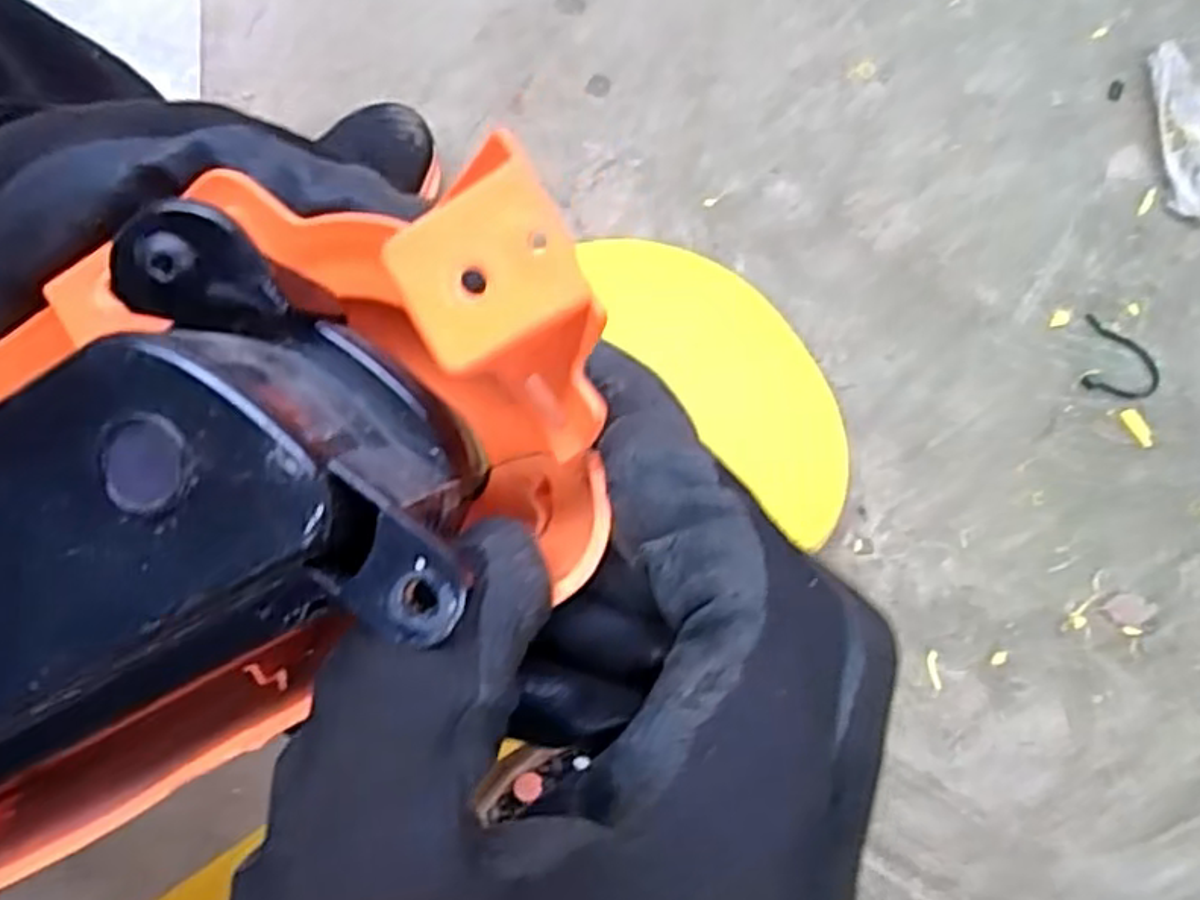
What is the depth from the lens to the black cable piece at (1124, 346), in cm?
72.1
